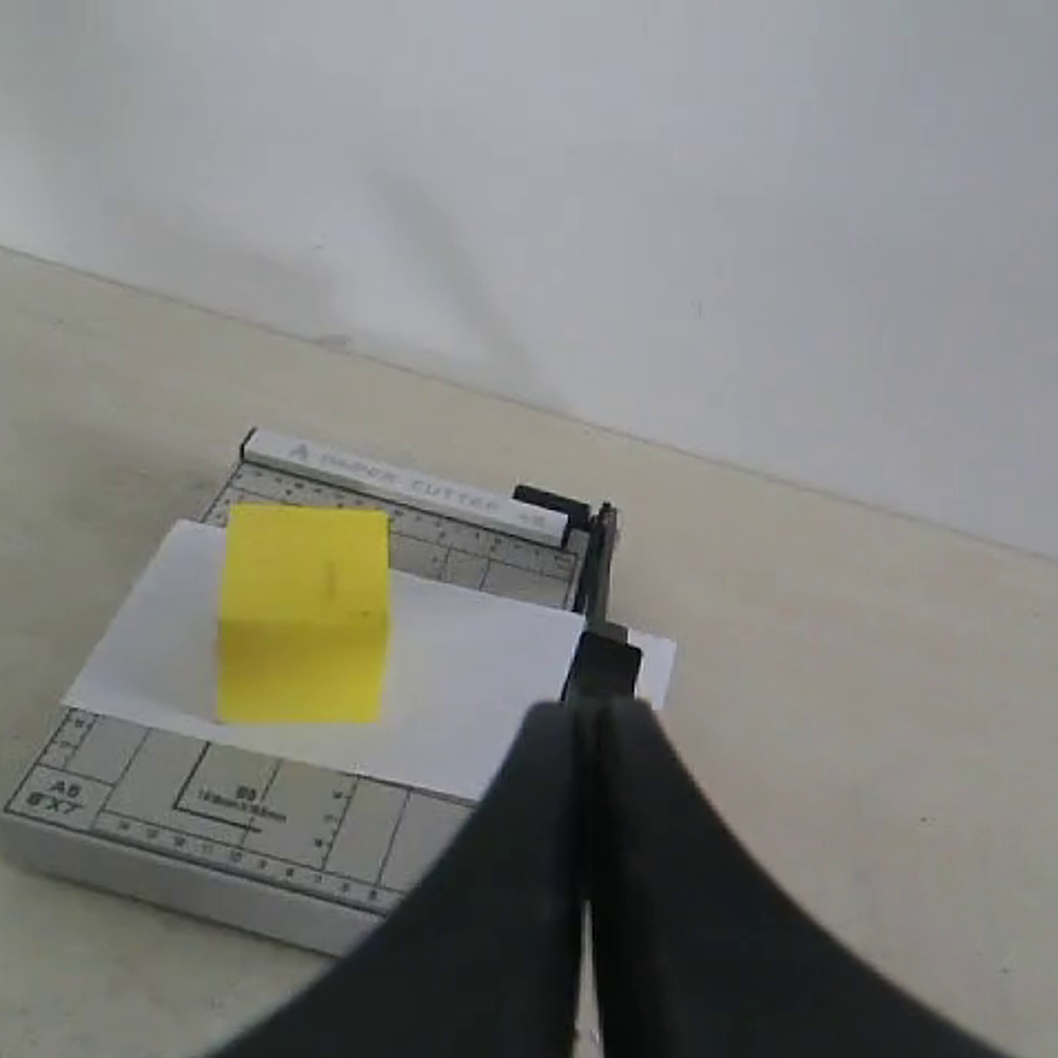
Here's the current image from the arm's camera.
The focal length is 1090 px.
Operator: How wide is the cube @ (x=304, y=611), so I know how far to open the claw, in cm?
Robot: 6.0 centimeters
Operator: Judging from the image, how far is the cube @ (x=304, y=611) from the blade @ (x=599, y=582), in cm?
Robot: 15.5 centimeters
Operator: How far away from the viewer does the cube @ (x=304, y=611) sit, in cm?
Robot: 39.8 centimeters
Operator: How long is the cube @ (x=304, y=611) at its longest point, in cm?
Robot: 8.4 centimeters
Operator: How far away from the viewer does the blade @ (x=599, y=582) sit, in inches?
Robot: 20.1 inches
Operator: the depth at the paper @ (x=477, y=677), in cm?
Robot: 46.6 centimeters
